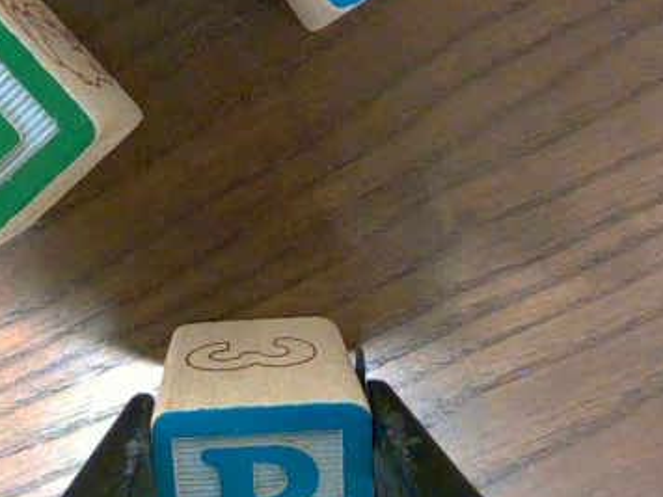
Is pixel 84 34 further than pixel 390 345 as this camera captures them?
No

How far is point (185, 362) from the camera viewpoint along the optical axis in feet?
0.30

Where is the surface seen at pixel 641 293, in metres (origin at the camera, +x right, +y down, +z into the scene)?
(0.056, 0.008, 0.119)

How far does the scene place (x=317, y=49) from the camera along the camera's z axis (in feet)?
0.33

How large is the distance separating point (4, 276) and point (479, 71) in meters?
0.09

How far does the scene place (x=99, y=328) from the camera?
106 mm

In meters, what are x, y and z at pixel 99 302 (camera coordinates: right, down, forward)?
(-0.042, 0.010, 0.105)

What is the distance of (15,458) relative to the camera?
110 mm

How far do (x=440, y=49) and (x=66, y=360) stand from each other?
0.09m

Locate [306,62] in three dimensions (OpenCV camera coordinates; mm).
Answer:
(-4, -31, 99)

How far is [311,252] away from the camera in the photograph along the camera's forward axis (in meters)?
0.11

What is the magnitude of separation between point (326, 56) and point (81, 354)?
69 mm

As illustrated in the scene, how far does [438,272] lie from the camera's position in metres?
0.11

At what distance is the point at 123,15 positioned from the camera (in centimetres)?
9.3

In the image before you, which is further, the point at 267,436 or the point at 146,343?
the point at 146,343

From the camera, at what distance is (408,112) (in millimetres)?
104

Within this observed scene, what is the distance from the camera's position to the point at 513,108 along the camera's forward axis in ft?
0.35

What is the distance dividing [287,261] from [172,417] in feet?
0.12

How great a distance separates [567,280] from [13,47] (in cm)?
9.9

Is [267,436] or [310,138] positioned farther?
[310,138]

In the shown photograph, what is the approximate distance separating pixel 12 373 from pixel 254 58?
7.2 centimetres
